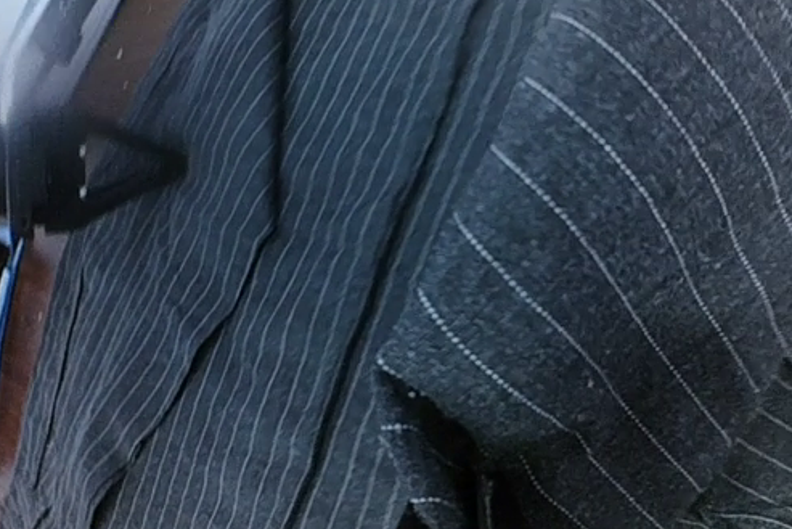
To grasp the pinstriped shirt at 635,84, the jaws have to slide right.
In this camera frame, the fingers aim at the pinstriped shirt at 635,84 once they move up.
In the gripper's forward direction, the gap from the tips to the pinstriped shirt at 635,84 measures four centimetres.
